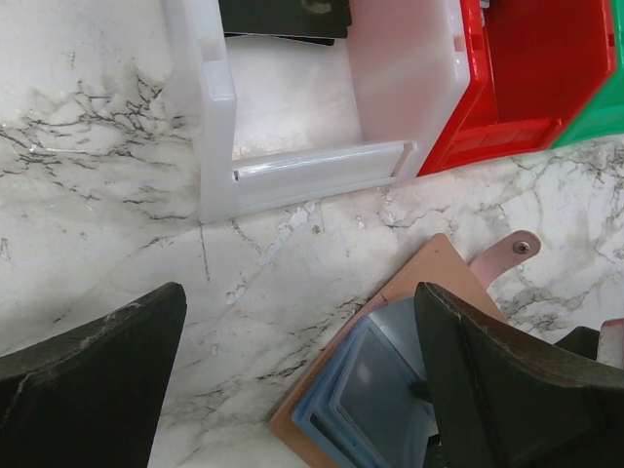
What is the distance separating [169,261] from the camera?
208 mm

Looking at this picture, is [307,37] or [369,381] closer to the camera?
[307,37]

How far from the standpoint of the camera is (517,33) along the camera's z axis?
0.278 metres

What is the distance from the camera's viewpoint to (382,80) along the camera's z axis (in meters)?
0.225

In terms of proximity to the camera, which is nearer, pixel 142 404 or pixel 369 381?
pixel 142 404

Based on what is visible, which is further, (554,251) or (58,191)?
(554,251)

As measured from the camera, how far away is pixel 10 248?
0.179 meters

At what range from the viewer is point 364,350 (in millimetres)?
244

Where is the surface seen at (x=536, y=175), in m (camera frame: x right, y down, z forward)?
(0.179, -0.047, 0.331)

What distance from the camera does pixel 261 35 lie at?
22.4 centimetres

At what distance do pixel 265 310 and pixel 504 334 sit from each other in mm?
154

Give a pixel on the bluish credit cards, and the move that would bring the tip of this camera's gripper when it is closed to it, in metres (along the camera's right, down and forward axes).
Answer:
(383, 375), offset (0.047, 0.064, 0.102)

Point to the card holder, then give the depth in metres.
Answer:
(435, 268), 0.273 metres

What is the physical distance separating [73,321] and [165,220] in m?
0.060

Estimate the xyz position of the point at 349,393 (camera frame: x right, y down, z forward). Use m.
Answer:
(0.021, 0.089, 0.234)

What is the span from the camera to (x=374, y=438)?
240 mm

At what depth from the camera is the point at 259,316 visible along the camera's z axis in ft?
0.753

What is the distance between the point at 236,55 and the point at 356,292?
149 millimetres

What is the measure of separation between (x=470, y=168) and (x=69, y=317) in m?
0.260
